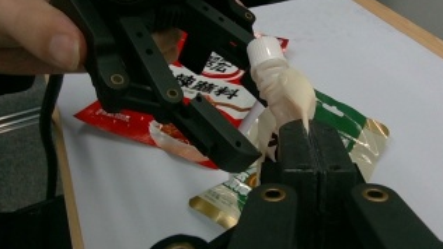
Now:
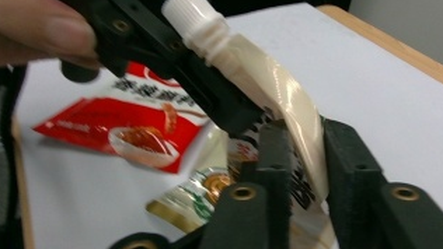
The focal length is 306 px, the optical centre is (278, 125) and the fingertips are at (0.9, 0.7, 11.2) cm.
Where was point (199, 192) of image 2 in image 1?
[243, 191]
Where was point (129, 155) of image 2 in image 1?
[169, 148]
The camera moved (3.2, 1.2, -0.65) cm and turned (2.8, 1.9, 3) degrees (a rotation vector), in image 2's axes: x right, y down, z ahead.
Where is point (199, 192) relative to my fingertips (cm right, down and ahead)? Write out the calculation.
In image 1: (243, 191)
Lens distortion: small
With the camera's turn undone = (243, 191) rotated by (-2.8, -1.9, -3) degrees = (236, 209)
Shift in x = 236 − 199 = 37 px
Pixels from centre = 236 − 278 = -42 px
Depth = (focal length × move right − pixels from centre × move ahead) ÷ shift = (306 × 3.2 − (-42) × (-0.65)) ÷ 37 = (979.2 − 27.3) ÷ 37 = 951.9 ÷ 37 = 25.7 cm
Right of the camera = (x − centre x) × depth ÷ focal length = (199 − 278) × 25.7 ÷ 306 = -6.6 cm
Down from the camera = (y − centre y) × depth ÷ focal length = (192 − 125) × 25.7 ÷ 306 = 5.6 cm
From the fingertips = (right, down, depth) − fingertips = (-6.6, 5.6, 25.7) − (0.9, 0.7, 11.2) = (-7.5, 4.9, 14.5) cm
Between the fingers? no
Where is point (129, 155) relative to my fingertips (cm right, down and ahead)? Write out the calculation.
In image 1: (169, 148)
Lens distortion: small
With the camera's turn undone = (169, 148) rotated by (-2.8, -1.9, -3) degrees = (159, 170)
Shift in x = 159 − 129 = 30 px
Pixels from centre = 159 − 278 = -119 px
Depth = (focal length × move right − pixels from centre × move ahead) ÷ shift = (306 × 3.2 − (-119) × (-0.65)) ÷ 30 = (979.2 − 77.35) ÷ 30 = 901.85 ÷ 30 = 30.1 cm
Right of the camera = (x − centre x) × depth ÷ focal length = (129 − 278) × 30.1 ÷ 306 = -14.7 cm
Down from the camera = (y − centre y) × depth ÷ focal length = (155 − 125) × 30.1 ÷ 306 = 3.0 cm
From the fingertips = (right, down, depth) − fingertips = (-14.7, 3.0, 30.1) − (0.9, 0.7, 11.2) = (-15.6, 2.3, 18.9) cm
Between the fingers? no
